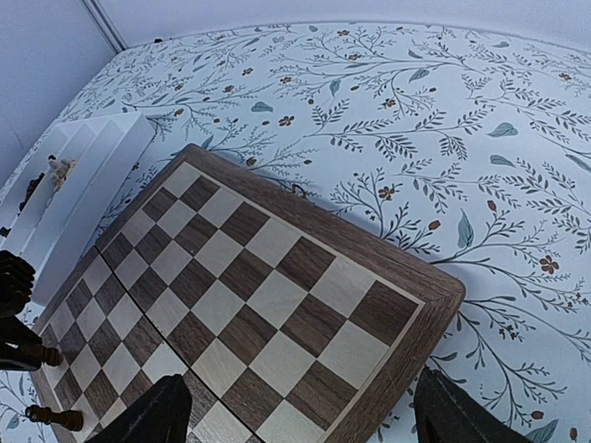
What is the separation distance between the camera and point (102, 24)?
672 millimetres

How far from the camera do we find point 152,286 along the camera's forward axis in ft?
0.80

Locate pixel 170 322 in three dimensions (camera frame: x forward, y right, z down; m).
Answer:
(0.223, -0.089, 0.072)

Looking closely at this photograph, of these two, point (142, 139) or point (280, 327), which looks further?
point (142, 139)

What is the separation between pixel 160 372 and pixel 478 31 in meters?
0.51

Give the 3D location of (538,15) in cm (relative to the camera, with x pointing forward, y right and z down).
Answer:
(31.4, 32.7, -27.6)

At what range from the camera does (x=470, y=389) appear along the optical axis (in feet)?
0.55

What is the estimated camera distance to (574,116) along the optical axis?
24.5cm

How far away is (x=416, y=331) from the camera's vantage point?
17.6 centimetres

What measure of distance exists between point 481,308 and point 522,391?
2.46 inches

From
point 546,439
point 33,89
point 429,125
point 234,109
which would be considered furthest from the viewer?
point 33,89

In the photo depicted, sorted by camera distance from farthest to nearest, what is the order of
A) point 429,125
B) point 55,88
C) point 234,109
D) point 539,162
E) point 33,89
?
point 55,88 > point 33,89 > point 234,109 > point 429,125 > point 539,162

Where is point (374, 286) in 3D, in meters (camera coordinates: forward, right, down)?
(0.198, 0.048, 0.039)

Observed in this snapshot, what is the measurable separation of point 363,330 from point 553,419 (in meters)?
0.14

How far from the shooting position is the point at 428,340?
0.17 meters

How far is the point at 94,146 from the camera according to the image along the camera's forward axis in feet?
1.31

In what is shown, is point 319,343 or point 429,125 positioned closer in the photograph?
point 319,343

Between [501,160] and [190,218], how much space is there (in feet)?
0.87

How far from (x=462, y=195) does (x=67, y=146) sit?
0.52 m

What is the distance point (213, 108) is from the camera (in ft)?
1.31

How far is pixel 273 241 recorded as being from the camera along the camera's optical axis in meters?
0.24

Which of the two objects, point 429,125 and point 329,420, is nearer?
point 329,420

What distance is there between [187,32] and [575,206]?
74.0 centimetres
